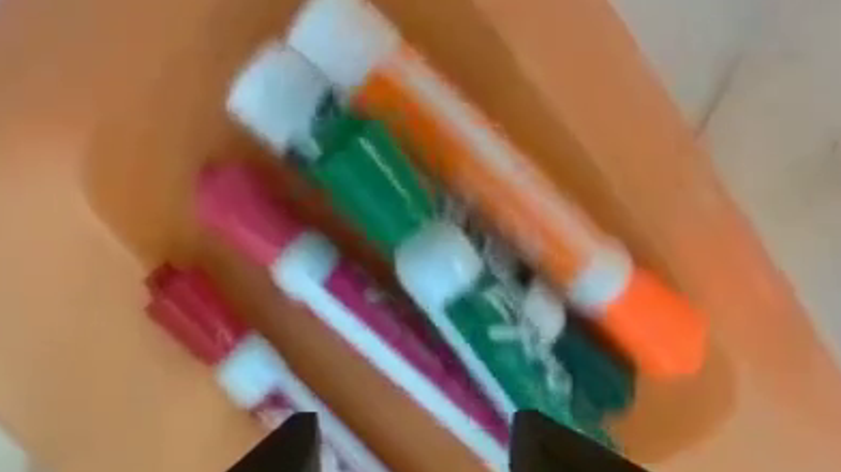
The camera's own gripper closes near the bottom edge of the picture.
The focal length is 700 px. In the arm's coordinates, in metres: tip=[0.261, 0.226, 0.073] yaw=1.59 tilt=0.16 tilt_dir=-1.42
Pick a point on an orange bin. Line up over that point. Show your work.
Orange bin: pixel (3, 185)
Going straight down, the gripper lands at: (445, 346)
Gap right in the image ~ -0.116 m
Gap up in the image ~ 0.025 m
Image right, in the arm's axes = (cos(yaw), sin(yaw)) = (cos(1.59), sin(1.59)) = (-0.019, 1.000)
Image up, in the arm's axes = (-sin(yaw), cos(yaw)) = (-1.000, -0.019)
Move = gap right * image right + gap up * image up = -0.116 * (-0.019, 1.000) + 0.025 * (-1.000, -0.019) = (-0.023, -0.116) m
New position = tip + move = (0.261, 0.226) + (-0.023, -0.116) = (0.238, 0.110) m
Length of the move = sqrt((-0.023)**2 + (-0.116)**2) = 0.118 m
Lined up to begin with (within 0.02 m)? 0.118 >= 0.02, so no
